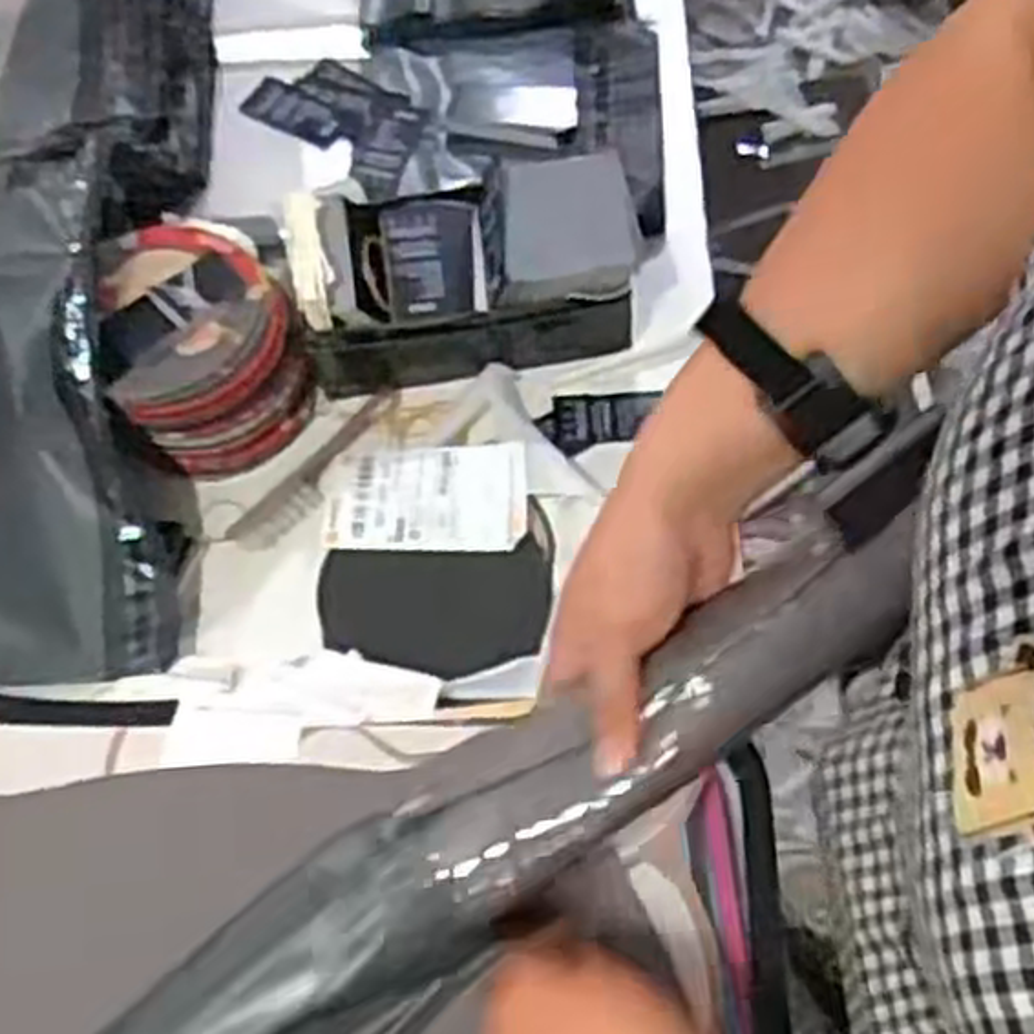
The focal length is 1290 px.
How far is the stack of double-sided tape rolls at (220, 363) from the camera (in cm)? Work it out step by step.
Opposite edges: (206, 220), (206, 480)
Real size ≈ 17.8 cm
Size in pixels = 480 − 220 = 260 px
Distance from the camera = focal length × real size / size in pixels = 1290 × 17.8 / 260 = 88.3 cm
